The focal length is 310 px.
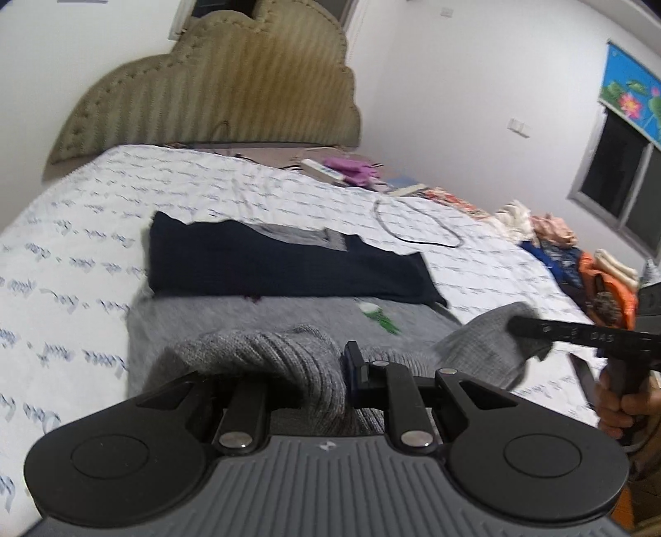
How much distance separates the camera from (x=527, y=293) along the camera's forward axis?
2.135ft

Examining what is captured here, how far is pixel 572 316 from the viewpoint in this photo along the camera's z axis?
0.632 m

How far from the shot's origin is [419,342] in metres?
0.369

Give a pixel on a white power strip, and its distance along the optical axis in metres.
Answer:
(322, 169), 1.139 metres

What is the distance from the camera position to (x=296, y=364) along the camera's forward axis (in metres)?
0.093

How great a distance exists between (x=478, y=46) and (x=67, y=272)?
2.713 metres

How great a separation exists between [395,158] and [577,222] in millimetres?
1566

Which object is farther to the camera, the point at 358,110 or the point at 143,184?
the point at 358,110

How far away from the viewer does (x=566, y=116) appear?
154.6 centimetres

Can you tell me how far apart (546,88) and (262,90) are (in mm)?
2063

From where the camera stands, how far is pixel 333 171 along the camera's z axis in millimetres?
1149

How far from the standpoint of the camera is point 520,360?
241mm

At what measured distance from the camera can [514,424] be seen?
0.057m

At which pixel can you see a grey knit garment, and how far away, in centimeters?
[264,318], 31.8 centimeters

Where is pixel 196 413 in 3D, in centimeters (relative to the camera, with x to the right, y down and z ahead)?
(-3.3, 3.6, 6.9)

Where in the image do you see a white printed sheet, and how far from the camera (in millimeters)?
(83, 231), 319 millimeters

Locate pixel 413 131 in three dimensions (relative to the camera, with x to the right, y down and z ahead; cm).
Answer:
(68.0, -109.7, 213.8)

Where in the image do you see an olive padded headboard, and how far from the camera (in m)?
(215,91), 0.958 m

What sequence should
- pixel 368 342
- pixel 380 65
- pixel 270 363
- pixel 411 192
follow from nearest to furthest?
1. pixel 270 363
2. pixel 368 342
3. pixel 411 192
4. pixel 380 65

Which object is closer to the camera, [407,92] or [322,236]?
[322,236]

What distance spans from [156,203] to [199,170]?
23.4 cm

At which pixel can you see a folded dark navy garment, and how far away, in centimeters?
(281, 264), 39.3 centimeters
